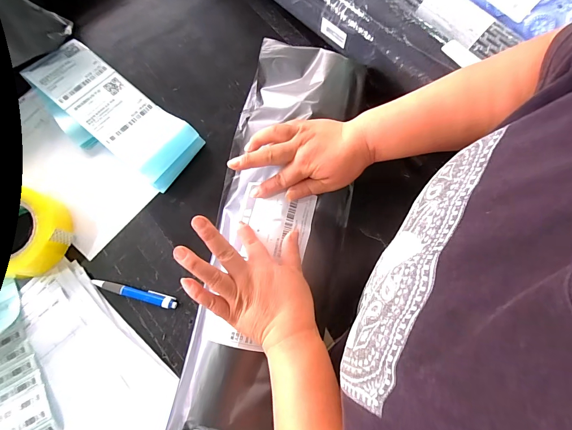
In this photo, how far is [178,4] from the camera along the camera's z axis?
0.58m

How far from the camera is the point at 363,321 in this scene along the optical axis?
23.8 cm

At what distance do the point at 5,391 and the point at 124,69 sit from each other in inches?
19.67

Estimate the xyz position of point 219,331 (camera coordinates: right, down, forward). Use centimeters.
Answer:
(-7.8, 13.6, 37.6)

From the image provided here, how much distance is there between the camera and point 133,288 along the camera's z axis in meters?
0.46

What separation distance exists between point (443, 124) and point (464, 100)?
29 mm

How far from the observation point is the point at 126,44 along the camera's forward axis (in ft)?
1.84

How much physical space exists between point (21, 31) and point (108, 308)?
43.9cm

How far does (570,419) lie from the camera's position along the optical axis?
0.11 m

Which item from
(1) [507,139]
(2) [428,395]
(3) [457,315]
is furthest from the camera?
(1) [507,139]

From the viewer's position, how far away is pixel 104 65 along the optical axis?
1.731 ft

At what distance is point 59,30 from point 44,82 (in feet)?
0.29

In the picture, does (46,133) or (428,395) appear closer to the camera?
(428,395)

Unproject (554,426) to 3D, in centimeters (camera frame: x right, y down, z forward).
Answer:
(9.5, 7.5, 11.4)

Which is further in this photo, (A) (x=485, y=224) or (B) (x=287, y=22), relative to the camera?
(B) (x=287, y=22)

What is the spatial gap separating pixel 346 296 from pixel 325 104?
0.885 feet

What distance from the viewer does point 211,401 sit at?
353 mm

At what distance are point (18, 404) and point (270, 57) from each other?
575 millimetres

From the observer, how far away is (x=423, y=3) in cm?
48.9

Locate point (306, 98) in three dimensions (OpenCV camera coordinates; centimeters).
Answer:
(2.8, -16.1, 44.6)

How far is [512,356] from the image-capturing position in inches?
5.57

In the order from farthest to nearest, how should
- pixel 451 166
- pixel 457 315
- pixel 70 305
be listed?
pixel 70 305, pixel 451 166, pixel 457 315

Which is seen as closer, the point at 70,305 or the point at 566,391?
the point at 566,391
